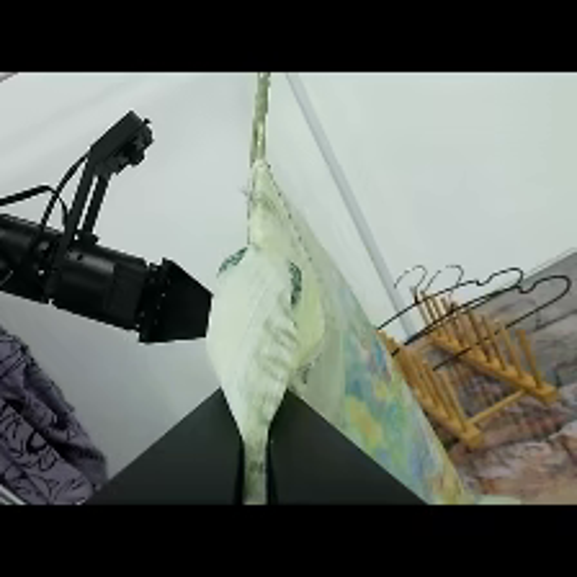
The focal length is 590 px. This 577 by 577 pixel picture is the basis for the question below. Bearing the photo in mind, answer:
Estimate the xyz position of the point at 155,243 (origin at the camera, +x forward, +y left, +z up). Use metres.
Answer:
(1.105, 0.177, 0.140)

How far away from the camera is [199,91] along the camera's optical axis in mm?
1039

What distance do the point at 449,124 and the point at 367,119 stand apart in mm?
144

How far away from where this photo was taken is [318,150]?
3.591 ft

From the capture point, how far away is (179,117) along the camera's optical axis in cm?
104.9

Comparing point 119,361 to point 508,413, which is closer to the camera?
point 508,413

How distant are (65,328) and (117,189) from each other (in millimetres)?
302

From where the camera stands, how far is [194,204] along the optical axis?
1.088 meters

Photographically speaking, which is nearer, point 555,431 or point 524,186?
point 555,431

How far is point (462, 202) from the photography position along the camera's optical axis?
109.3cm

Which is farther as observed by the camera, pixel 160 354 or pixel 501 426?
pixel 160 354

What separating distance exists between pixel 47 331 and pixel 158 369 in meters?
0.233

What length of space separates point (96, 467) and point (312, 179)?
2.353 ft

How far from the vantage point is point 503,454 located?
663 millimetres

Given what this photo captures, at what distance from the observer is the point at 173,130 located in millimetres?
1054

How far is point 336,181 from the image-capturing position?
110.8 centimetres

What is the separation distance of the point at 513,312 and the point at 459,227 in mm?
229

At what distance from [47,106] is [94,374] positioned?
518 mm

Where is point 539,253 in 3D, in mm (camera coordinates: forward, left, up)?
(1108, -540, 121)

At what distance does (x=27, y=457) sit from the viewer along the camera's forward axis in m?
1.073

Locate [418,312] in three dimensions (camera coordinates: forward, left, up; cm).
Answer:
(111.3, -31.6, 1.0)
